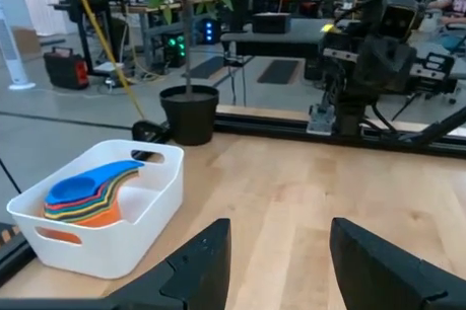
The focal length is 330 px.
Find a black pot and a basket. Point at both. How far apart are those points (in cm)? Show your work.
Black pot: at (189, 113), depth ≈ 63.7 cm
Basket: at (112, 247), depth ≈ 34.6 cm
Difference in the image plane ≈ 20.3 cm
Depth difference = 63.7 − 34.6 = 29.1 cm
Total distance = √(difference in the image plane² + depth difference²) = √(20.3² + 29.1²) = 35.5 cm
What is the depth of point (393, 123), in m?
0.81
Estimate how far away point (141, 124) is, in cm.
69.0
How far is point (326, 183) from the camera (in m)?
0.56
